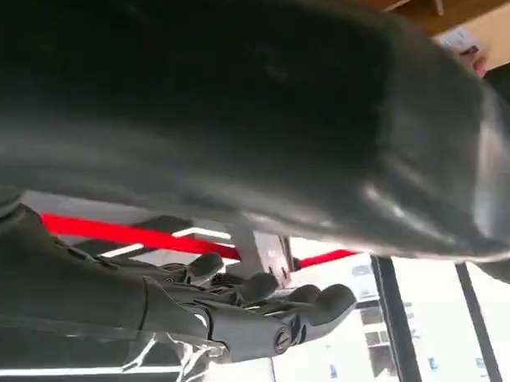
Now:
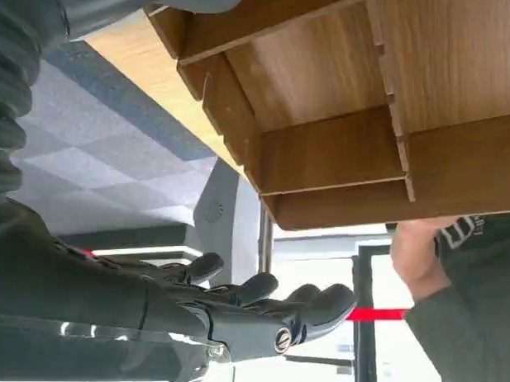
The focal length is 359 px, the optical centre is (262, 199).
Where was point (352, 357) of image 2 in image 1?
[378, 298]
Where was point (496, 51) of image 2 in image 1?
out of view
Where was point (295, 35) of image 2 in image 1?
out of view
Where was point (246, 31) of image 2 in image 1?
out of view
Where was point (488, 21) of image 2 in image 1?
out of view
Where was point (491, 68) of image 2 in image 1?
out of view
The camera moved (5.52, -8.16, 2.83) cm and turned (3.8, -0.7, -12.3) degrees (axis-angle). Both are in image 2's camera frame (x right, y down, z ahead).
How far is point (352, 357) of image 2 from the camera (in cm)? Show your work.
In image 1: (378, 298)
Lens distortion: small
With the camera's turn undone = (378, 298) rotated by (-3.8, 0.7, 12.3) degrees = (359, 348)
Parallax in y = 348 − 357 = -9 px, too small to triangulate
Depth by eye ≈ 307.7 cm
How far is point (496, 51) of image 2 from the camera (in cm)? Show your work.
In image 1: out of view, so can't triangulate
Depth by eye ≈ 18.9 cm
